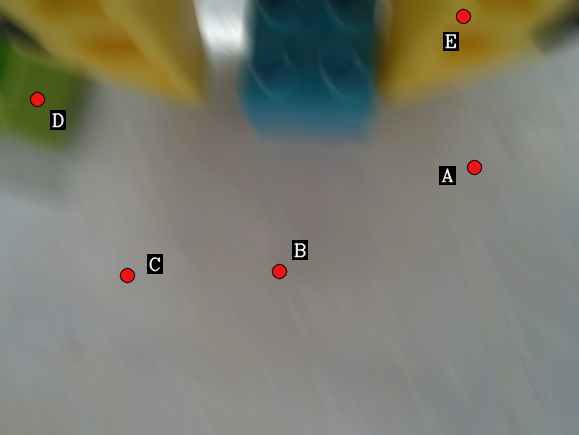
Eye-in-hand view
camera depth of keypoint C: 103 millimeters
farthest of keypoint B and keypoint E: keypoint B
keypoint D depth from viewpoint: 92 millimeters
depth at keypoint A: 97 millimeters
